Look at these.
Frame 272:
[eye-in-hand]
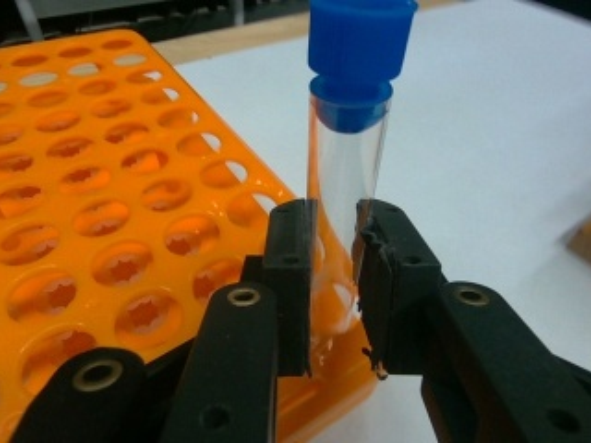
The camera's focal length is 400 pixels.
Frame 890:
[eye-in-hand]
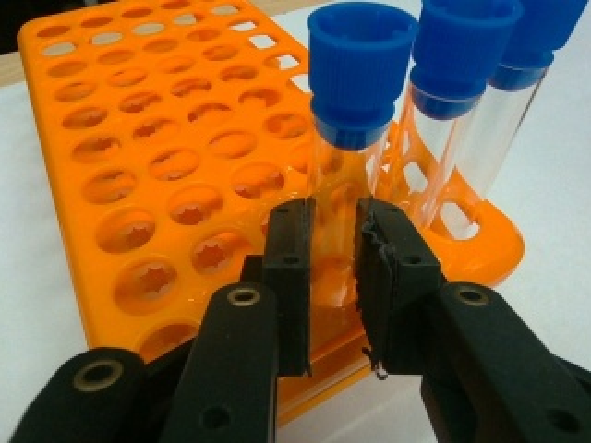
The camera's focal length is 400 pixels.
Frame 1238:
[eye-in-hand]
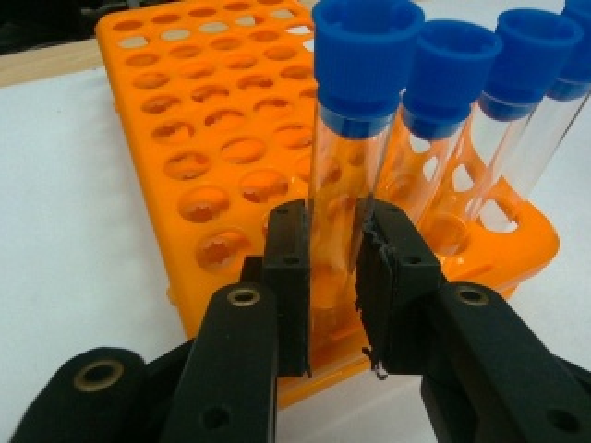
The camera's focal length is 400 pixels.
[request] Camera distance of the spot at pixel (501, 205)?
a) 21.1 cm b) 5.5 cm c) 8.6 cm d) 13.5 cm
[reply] d)
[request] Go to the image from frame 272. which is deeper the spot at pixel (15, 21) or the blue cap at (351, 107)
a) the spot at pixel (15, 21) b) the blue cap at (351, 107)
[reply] a)
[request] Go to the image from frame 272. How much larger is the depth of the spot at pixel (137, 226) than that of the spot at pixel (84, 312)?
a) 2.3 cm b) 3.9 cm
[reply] a)
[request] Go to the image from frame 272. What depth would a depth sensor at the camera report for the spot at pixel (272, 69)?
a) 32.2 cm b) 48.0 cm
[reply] a)
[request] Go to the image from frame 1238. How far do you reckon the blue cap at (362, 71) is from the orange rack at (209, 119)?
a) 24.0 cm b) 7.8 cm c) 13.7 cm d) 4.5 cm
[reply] c)
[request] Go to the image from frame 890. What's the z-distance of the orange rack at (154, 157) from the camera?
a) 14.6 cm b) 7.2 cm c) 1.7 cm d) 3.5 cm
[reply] a)
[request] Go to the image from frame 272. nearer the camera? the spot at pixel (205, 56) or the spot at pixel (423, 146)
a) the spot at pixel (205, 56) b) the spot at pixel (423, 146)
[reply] b)
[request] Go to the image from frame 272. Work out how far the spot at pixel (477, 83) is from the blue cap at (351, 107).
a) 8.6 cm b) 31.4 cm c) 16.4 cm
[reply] b)
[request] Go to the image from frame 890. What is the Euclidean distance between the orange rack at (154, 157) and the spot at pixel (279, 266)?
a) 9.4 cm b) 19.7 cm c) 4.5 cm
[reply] a)
